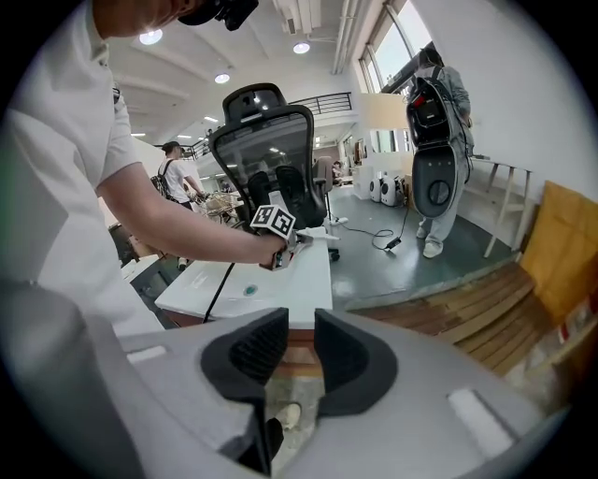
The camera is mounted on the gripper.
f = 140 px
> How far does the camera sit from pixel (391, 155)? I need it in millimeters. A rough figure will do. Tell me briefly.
I'd say 2116 mm.
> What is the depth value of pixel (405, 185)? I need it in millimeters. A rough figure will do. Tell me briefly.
Roughly 1775 mm from the viewpoint.
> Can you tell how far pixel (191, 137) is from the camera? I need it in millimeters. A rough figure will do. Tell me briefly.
Roughly 4718 mm from the viewpoint.
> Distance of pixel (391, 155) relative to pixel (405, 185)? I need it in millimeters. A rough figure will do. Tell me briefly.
That's roughly 817 mm.
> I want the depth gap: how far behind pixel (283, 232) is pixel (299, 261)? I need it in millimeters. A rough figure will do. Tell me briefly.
Roughly 83 mm.
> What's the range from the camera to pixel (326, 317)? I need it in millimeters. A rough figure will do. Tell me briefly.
Pixel (326, 317) sits about 90 mm away.
